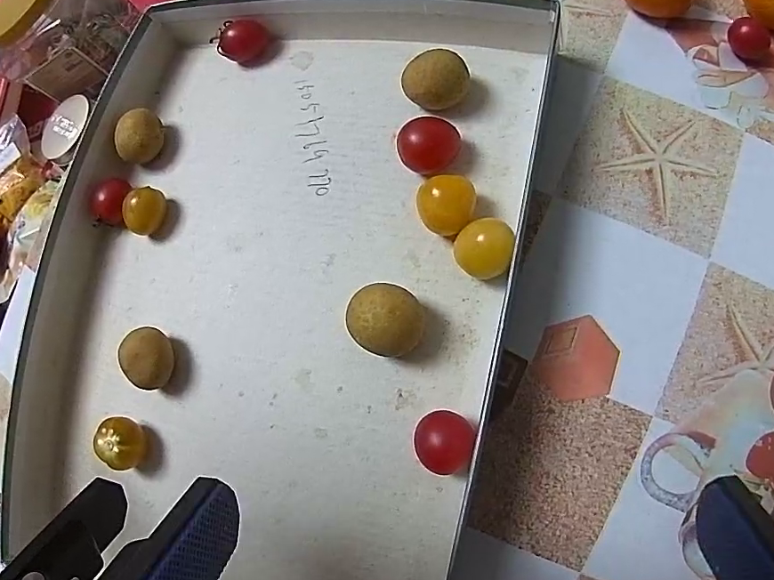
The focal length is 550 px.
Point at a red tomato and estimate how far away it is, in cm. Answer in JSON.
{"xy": [442, 443], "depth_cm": 18.0}
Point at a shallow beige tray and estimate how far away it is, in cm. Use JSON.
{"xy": [528, 183], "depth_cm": 17.7}
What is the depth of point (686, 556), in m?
0.181
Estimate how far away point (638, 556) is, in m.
0.183
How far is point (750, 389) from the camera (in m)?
0.187
